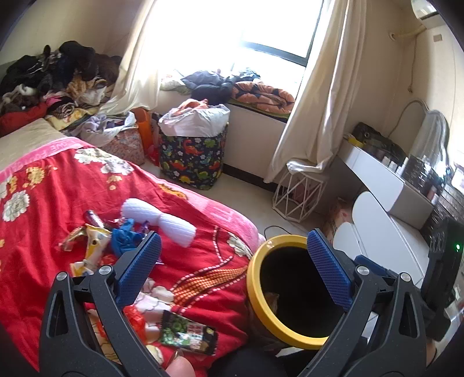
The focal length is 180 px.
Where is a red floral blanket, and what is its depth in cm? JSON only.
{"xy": [218, 300], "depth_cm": 24.3}
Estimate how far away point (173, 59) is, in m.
1.52
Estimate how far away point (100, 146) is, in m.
1.01
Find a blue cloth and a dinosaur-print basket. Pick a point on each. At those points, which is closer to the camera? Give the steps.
Blue cloth: at (124, 240), depth ≈ 22.7 cm
Dinosaur-print basket: at (194, 161), depth ≈ 123.3 cm
Compare the depths: 22.7 < 123.3
Closer: blue cloth
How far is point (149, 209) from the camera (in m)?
0.30
